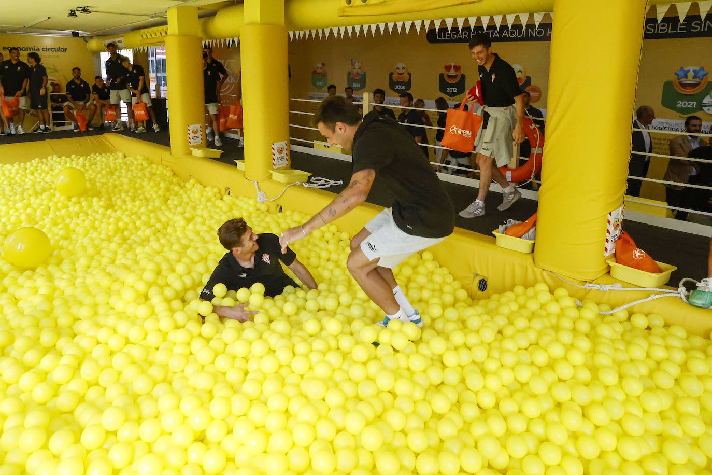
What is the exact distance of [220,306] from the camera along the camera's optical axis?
128 inches

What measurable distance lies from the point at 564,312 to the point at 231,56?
10705 millimetres

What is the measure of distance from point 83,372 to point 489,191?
164 inches

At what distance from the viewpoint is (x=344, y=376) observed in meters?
2.58

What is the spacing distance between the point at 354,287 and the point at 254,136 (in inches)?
114

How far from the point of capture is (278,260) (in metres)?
3.53

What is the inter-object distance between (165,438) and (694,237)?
3.95m

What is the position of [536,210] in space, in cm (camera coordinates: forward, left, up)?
(466, -166, 25)

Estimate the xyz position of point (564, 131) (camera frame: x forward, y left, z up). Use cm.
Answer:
(317, -130, 66)

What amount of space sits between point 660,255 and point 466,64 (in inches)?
205

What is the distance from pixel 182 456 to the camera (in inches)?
83.0

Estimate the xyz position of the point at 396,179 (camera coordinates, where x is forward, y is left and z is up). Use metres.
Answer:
(2.80, -0.22, 0.32)

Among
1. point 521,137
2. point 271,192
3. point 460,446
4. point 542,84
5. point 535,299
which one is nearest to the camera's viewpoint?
point 460,446

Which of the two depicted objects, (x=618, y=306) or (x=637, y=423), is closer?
(x=637, y=423)

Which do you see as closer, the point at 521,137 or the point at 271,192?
the point at 521,137

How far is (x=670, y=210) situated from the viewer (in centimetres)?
515

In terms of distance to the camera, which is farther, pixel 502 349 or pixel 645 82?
pixel 645 82

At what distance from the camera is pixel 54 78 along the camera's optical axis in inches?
496

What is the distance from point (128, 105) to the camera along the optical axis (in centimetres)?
1072

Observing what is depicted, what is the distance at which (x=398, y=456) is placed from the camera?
2139 mm

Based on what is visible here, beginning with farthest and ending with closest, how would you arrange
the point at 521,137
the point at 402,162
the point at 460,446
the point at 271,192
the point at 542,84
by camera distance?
the point at 542,84 > the point at 271,192 > the point at 521,137 > the point at 402,162 > the point at 460,446

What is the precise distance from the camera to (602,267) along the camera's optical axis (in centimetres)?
329

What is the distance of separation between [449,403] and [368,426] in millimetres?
445
